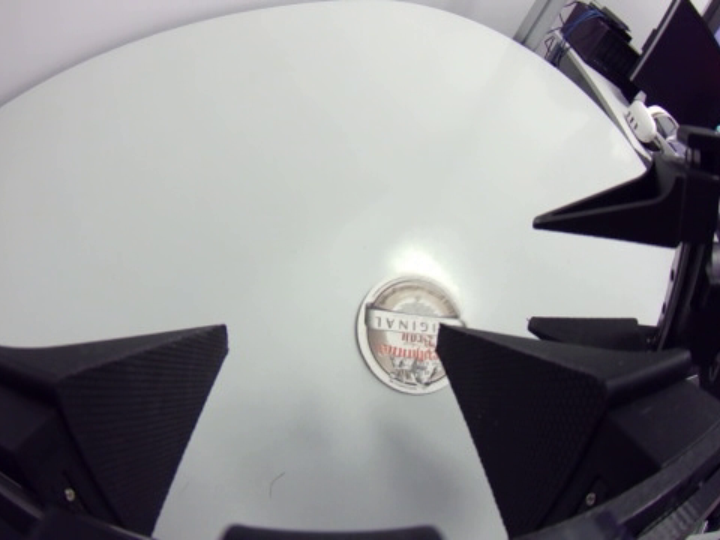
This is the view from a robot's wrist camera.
further back: the coaster at pixel x=407, y=333 or the surface at x=488, y=144: The surface at x=488, y=144
closer to viewer the surface at x=122, y=176 vs the surface at x=60, y=261: The surface at x=60, y=261
front-most of the surface at x=161, y=39, the surface at x=111, y=272: The surface at x=111, y=272
depth reading for the surface at x=155, y=248: 239 mm
the coaster at pixel x=407, y=333–the surface at x=155, y=248 distance: 216 mm
depth of the surface at x=416, y=306: 283 mm
